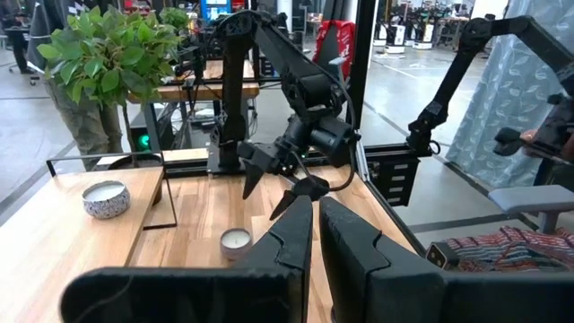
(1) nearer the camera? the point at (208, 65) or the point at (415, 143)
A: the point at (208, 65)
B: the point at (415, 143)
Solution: B
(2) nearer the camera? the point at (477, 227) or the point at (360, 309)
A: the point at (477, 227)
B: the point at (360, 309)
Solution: B
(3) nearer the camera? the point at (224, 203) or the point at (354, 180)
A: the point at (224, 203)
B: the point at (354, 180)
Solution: A
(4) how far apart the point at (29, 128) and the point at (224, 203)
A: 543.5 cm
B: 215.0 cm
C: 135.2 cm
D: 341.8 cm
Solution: D
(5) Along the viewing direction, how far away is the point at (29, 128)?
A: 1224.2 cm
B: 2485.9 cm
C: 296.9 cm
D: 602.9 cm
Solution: C
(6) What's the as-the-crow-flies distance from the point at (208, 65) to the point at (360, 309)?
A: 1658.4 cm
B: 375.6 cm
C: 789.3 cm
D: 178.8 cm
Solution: D
